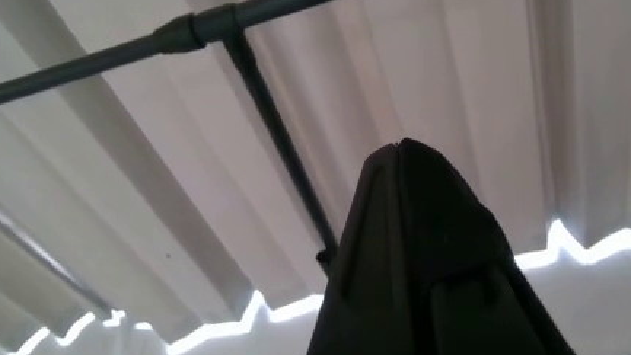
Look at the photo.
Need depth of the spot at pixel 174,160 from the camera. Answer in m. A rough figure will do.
1.14m
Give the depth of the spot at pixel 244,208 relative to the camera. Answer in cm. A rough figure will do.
123cm
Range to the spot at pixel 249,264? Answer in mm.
1368mm
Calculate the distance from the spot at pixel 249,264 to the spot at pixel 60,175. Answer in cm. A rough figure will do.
52cm
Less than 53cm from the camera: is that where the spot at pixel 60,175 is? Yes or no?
no
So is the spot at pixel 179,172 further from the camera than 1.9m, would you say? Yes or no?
no
